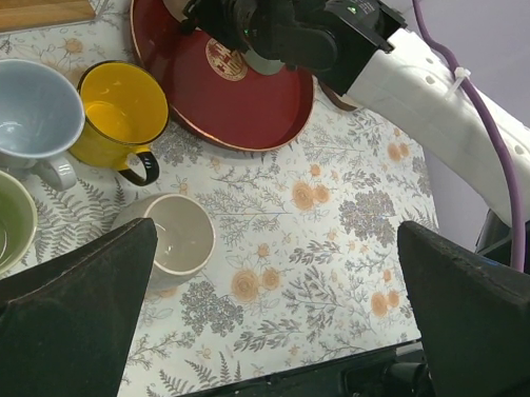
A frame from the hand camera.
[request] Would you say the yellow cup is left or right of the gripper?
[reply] Left
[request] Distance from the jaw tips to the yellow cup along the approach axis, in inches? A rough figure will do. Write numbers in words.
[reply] Eleven inches
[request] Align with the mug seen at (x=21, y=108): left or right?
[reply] Left
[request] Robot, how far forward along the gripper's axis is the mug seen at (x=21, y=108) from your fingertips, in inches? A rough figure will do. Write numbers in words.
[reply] Eight inches
